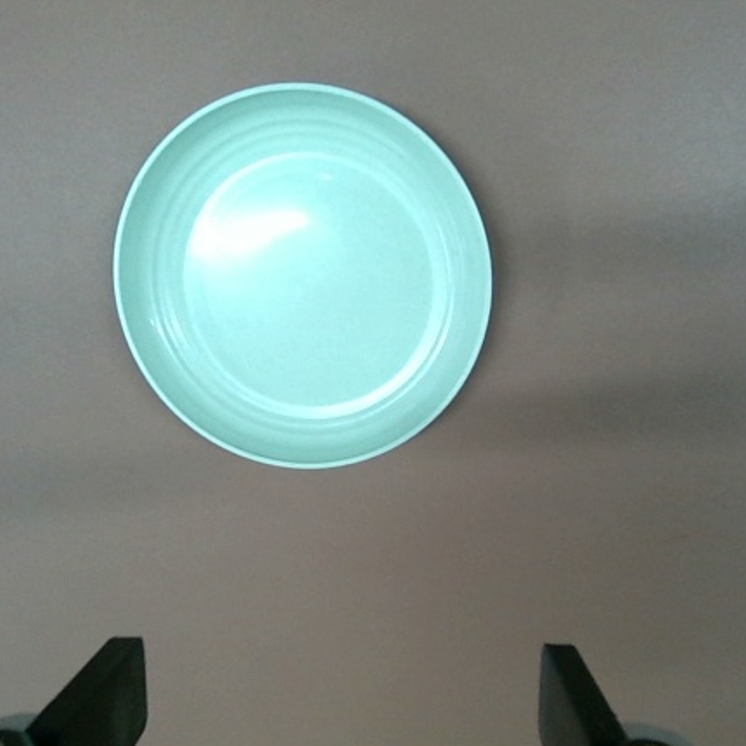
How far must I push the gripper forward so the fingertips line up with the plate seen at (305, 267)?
21.8 centimetres.
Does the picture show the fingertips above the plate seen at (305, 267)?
No.
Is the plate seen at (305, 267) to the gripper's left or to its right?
Left.
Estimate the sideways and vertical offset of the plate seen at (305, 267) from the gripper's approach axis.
3.4 centimetres left, 12.9 centimetres up.
